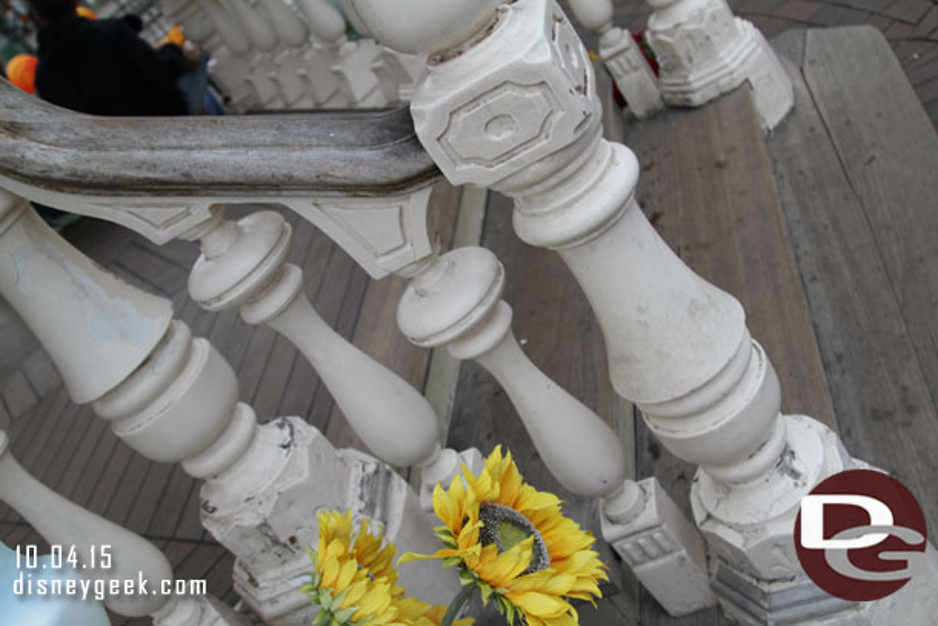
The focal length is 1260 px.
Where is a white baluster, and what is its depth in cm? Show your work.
Pixel: (554, 420)
Edge pixels: (422, 263), (708, 602)
Apparent size = √((708 - 422)² + (602 - 263)²) = 444 px
Real size ≈ 55.0 cm
Depth = focal length · real size / apparent size = 1260 · 55.0 / 444 = 156.1 cm
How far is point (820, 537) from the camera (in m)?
1.514
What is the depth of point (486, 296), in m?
1.452
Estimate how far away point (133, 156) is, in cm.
137.5
